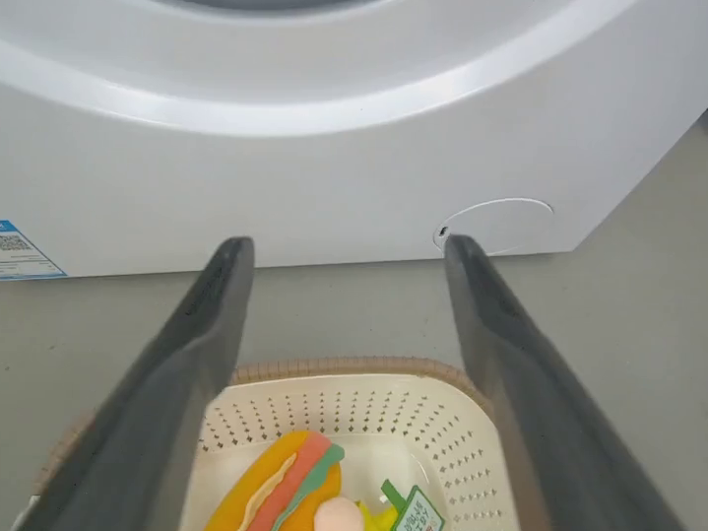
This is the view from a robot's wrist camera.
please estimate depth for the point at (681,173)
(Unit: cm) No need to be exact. Roughly 63cm.
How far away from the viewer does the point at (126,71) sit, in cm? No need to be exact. Roughly 29cm.
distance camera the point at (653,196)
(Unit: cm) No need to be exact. Roughly 61cm.
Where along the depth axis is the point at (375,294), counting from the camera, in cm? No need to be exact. Roughly 53cm.
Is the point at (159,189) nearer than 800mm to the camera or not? Yep.
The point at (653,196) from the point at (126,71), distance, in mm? Roughly 617mm.
